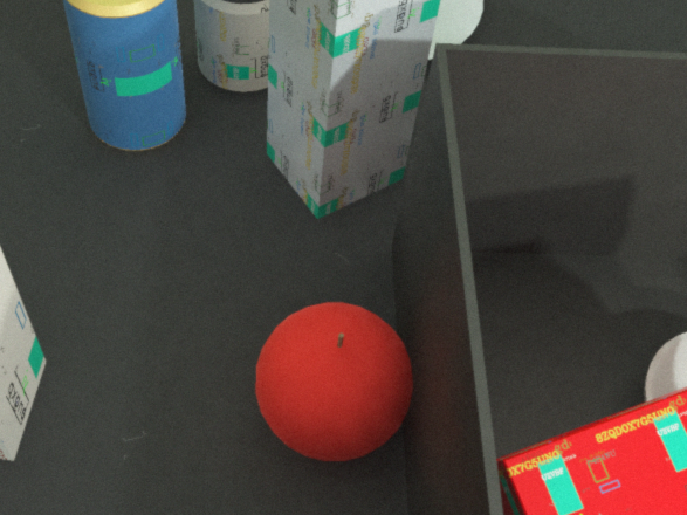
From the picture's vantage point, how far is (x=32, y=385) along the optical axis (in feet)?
1.600

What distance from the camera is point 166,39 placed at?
538 mm

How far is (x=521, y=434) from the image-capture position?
50.4 centimetres

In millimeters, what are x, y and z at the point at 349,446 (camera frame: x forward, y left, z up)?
(446, -3, -93)

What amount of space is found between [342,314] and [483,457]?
15.6 centimetres

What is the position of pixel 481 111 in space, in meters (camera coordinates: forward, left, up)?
(0.469, -0.071, 0.075)

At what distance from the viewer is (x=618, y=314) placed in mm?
556

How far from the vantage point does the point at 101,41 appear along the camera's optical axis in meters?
0.519

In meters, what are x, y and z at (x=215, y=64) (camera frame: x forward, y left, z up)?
(0.618, 0.088, 0.133)

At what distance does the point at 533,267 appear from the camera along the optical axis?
0.570 metres

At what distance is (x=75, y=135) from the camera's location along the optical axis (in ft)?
1.987

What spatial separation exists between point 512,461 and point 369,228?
0.774 feet

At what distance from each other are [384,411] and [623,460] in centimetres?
11.7

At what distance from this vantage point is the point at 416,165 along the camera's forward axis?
1.589 feet

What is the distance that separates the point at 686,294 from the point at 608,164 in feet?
0.387

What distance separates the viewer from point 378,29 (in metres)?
0.471
